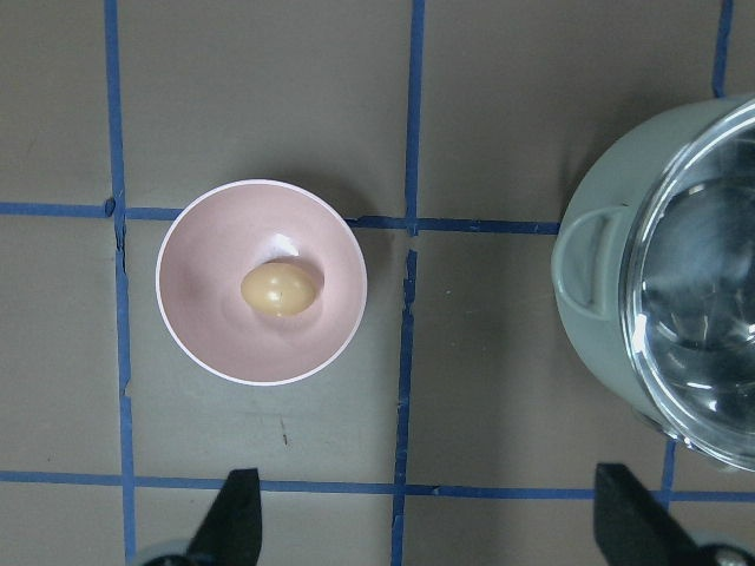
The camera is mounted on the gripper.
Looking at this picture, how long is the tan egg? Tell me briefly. Maybe 5.8 cm.
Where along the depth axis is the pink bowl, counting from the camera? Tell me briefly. Maybe 43.1 cm.
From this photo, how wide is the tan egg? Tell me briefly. 4.1 cm or so.
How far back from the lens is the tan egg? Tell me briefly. 41.6 cm.
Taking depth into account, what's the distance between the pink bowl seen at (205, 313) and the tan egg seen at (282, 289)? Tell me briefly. Estimated: 6.7 cm.
